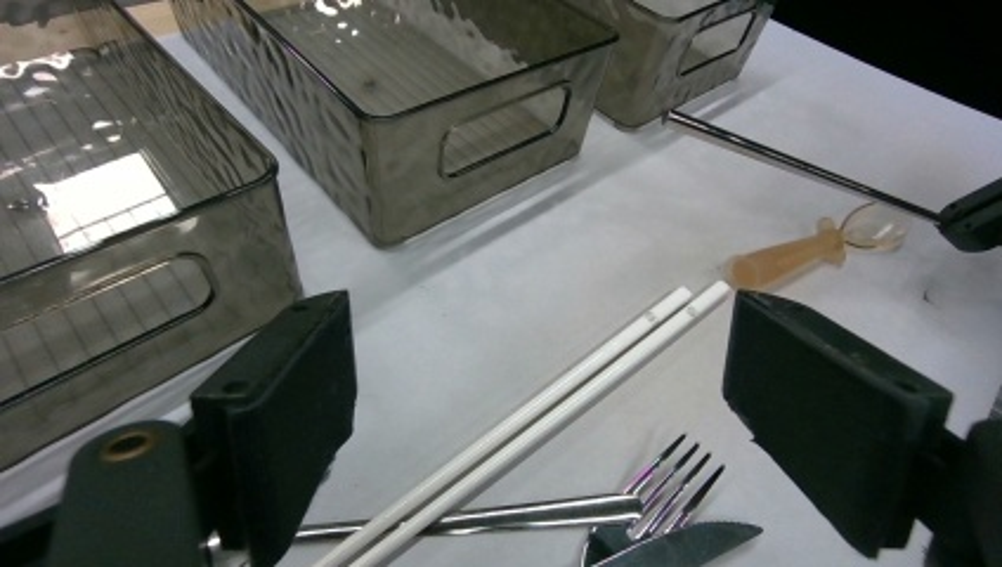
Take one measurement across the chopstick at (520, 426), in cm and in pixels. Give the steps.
Real size ≈ 1.5 cm
Edge pixels: (512, 415), (535, 445)
Size in pixels = √((535 - 512)² + (445 - 415)²) = 38 px
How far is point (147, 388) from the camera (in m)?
0.193
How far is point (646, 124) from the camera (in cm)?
35.7
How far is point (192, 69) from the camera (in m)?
0.331
